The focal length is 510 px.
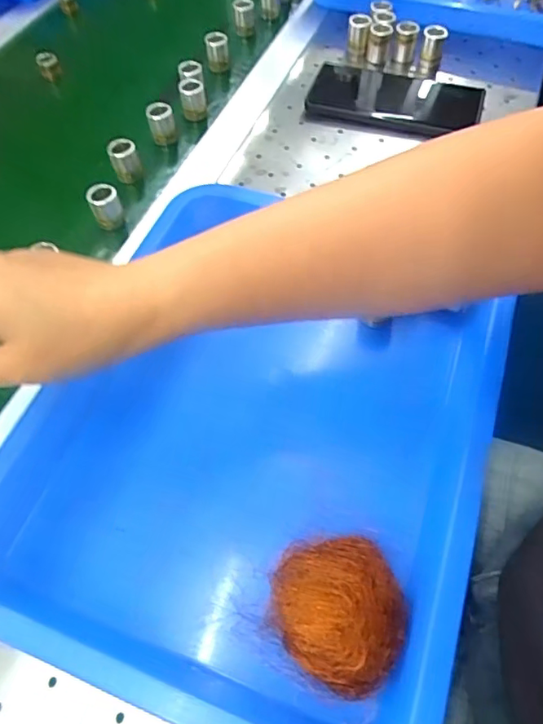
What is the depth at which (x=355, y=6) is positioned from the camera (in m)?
0.57

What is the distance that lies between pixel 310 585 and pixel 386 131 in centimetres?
40.6

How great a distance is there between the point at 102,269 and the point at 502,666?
353mm

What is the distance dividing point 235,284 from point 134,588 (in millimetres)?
180

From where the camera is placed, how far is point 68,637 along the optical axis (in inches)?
9.66

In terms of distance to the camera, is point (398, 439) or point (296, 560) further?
point (398, 439)

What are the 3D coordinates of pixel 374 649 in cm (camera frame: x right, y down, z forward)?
(4.7, 13.1, 23.4)

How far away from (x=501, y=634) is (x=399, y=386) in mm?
180

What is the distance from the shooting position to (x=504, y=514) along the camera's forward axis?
459mm

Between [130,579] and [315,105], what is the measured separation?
1.428 feet

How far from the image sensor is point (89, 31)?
65.4cm

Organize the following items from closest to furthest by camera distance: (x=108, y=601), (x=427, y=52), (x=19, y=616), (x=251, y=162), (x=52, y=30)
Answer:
(x=19, y=616)
(x=108, y=601)
(x=251, y=162)
(x=427, y=52)
(x=52, y=30)

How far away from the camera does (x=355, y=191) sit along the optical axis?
24.4cm

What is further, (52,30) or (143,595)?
(52,30)

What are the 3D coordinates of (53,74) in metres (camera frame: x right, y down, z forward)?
(-0.235, -0.309, 0.551)

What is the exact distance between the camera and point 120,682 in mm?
234

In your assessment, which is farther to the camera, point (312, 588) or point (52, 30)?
point (52, 30)

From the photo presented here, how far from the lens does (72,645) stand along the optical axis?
243 mm

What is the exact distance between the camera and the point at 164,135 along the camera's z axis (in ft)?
1.56

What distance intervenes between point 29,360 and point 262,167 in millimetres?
295

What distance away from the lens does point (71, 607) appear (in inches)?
10.61

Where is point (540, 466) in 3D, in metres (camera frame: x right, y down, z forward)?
(0.251, 0.098, 0.477)

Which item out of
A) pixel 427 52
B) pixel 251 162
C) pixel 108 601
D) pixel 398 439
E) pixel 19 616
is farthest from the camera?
pixel 427 52
